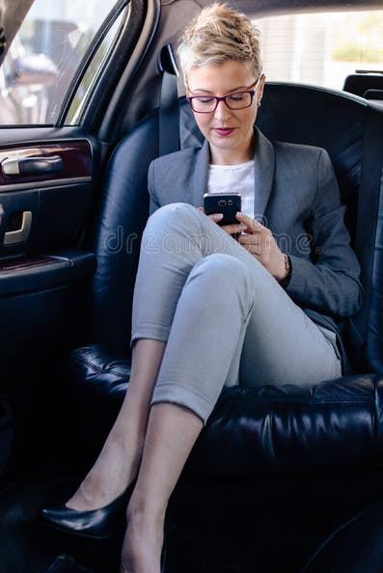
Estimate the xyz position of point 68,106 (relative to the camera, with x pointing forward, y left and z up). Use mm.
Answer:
(2628, 390, 568)

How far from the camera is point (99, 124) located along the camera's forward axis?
2.66 meters

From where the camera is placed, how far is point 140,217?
2.54 m

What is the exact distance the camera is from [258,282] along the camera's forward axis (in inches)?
75.4

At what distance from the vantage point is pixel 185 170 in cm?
238

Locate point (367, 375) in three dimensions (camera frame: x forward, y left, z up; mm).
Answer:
(2009, -419, -212)

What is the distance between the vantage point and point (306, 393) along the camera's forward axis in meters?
1.92

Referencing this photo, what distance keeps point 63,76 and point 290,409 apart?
4.33 ft

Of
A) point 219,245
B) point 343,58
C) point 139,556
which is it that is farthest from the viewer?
point 343,58

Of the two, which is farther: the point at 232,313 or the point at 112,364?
the point at 112,364

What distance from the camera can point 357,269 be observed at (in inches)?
89.8

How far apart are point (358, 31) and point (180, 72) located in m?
0.88

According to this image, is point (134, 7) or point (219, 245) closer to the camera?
point (219, 245)

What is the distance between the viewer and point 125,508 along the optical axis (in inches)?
73.6

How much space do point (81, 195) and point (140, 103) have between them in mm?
429

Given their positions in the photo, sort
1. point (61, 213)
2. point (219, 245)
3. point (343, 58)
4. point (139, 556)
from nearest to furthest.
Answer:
point (139, 556)
point (219, 245)
point (61, 213)
point (343, 58)

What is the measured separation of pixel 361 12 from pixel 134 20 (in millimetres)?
941

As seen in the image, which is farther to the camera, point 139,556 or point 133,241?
point 133,241

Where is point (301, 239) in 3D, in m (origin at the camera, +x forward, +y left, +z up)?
(2.31, -0.30, 0.13)

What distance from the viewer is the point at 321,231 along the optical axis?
91.6 inches

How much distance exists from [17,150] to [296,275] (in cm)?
81

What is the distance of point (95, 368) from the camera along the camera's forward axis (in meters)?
2.16

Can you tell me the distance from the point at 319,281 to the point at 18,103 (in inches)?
38.0
